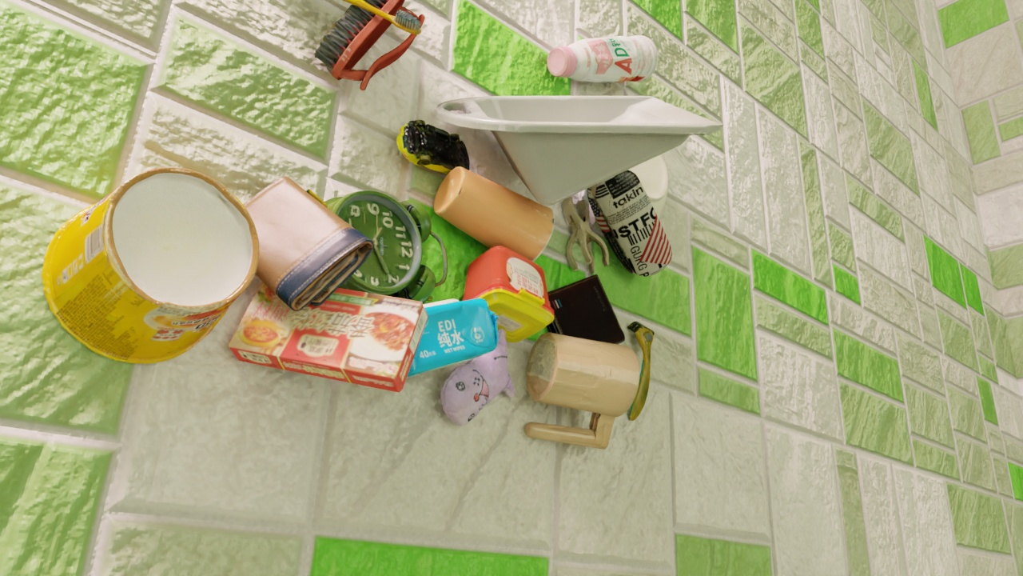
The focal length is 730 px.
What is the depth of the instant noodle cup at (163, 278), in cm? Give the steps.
Opposite edges: (43, 265), (257, 265)
Actual size across the view ≈ 16.2 cm
Size in the image = 257 − 43 = 214 px
Distance = focal length × actual size ÷ size in the image = 730 × 16.2 ÷ 214 = 55.3 cm
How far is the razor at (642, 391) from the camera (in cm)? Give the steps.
Opposite edges: (636, 321), (636, 419)
Actual size across the view ≈ 12.9 cm
Size in the image = 419 − 321 = 98 px
Distance = focal length × actual size ÷ size in the image = 730 × 12.9 ÷ 98 = 96.1 cm
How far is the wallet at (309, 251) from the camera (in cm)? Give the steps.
Opposite edges: (247, 202), (339, 286)
Actual size across the view ≈ 10.8 cm
Size in the image = √((339 − 247)² + (286 − 202)²) = 125 px
Distance = focal length × actual size ÷ size in the image = 730 × 10.8 ÷ 125 = 63.1 cm
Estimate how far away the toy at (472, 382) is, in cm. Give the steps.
Opposite edges: (442, 409), (507, 352)
Actual size across the view ≈ 9.2 cm
Size in the image = √((507 − 442)² + (409 − 352)²) = 86 px
Distance = focal length × actual size ÷ size in the image = 730 × 9.2 ÷ 86 = 78.1 cm
